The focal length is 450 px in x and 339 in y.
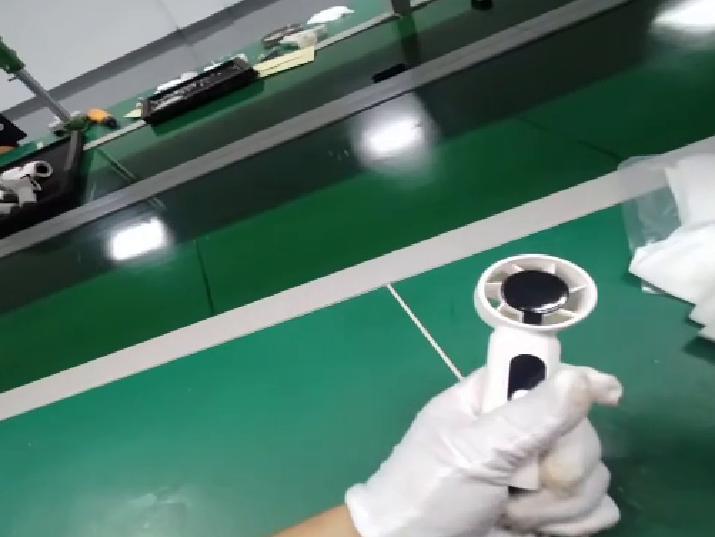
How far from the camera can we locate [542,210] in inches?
15.92

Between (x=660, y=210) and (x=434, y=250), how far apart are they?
15.8 centimetres

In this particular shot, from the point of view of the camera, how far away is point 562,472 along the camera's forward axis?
0.588 feet

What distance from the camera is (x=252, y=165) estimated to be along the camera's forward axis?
134.2cm

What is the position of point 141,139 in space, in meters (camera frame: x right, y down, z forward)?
(-0.493, -0.393, 0.944)

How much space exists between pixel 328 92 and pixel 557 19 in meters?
0.437

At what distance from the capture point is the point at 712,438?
0.870 feet

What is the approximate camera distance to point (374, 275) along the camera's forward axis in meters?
0.396

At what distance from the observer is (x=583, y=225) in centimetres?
38.3

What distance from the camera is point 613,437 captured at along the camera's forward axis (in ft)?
0.884

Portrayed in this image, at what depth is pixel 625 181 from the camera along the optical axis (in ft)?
1.326

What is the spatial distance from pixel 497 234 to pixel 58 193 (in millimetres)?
761

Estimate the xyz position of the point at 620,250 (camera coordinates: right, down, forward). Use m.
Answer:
(0.178, -0.017, 0.357)

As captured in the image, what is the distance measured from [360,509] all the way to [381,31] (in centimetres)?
109.4

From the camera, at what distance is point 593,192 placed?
1.331 ft

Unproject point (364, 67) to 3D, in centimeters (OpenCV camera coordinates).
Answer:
(0.9, -56.1, 95.8)
